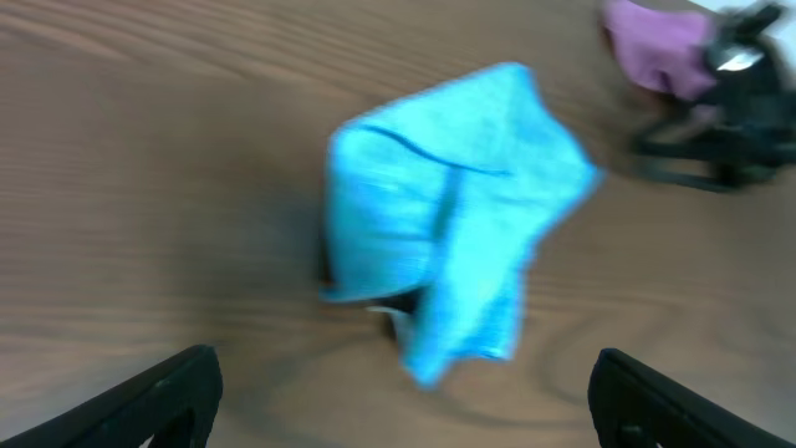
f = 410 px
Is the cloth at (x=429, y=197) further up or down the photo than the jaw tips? Up.
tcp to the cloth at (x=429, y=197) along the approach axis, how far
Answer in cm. Around 21.8 cm.
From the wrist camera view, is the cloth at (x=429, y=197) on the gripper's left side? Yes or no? No.
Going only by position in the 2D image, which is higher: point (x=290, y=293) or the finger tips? Point (x=290, y=293).
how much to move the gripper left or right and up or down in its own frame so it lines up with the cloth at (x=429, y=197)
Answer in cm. Right by 2.2 cm and down by 4.6 cm.
